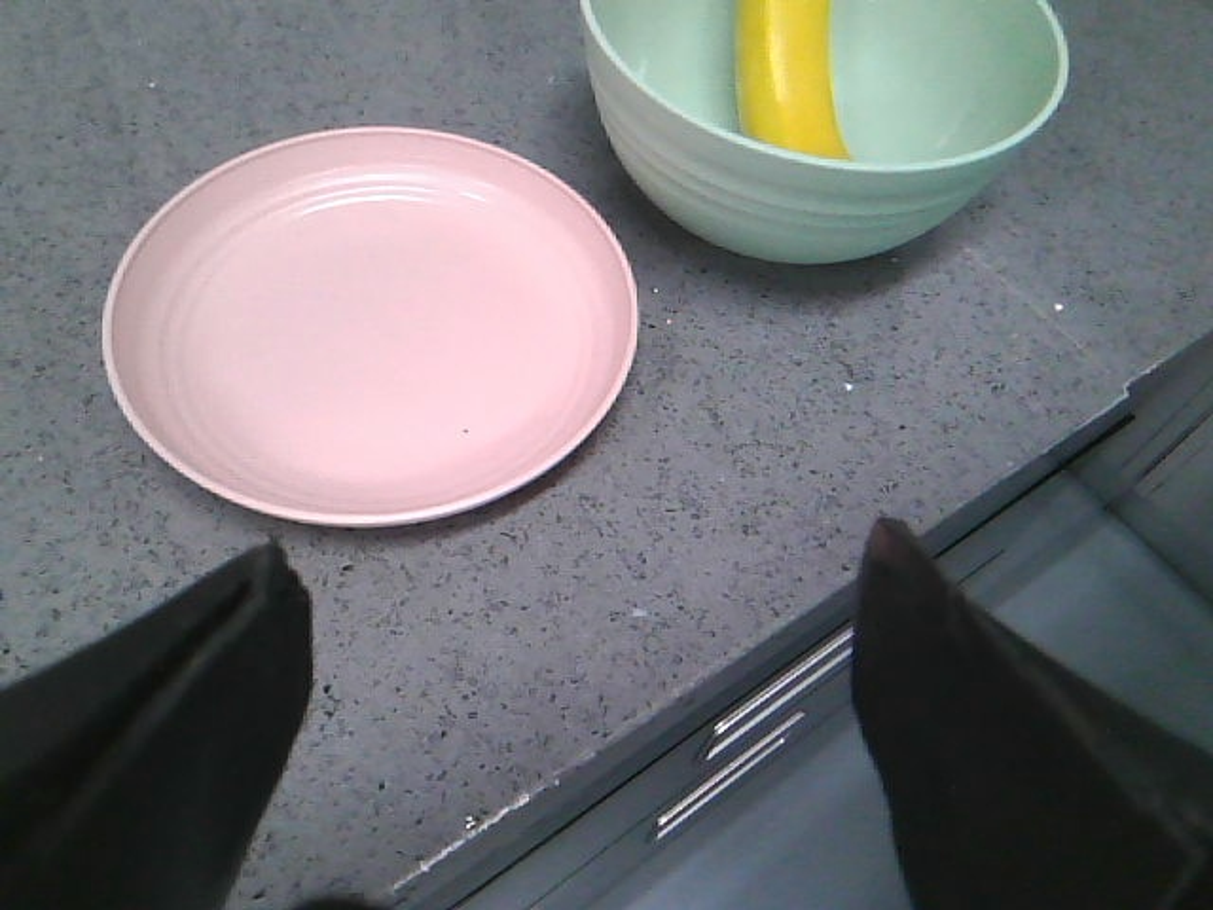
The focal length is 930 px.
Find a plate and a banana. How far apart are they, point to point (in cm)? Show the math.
Plate: pixel (372, 323), depth ≈ 37.7 cm
Banana: pixel (785, 93), depth ≈ 40.8 cm
Gap in the image plane ≈ 20.1 cm
Depth gap = 40.8 − 37.7 = 3.1 cm
Straight-line distance = √(gap in the image plane² + depth gap²) = √(20.1² + 3.1²) = 20.3 cm
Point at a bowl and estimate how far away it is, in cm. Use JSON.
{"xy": [944, 84], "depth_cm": 43.1}
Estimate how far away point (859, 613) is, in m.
0.115
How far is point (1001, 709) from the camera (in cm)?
8.4
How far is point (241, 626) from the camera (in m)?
0.093
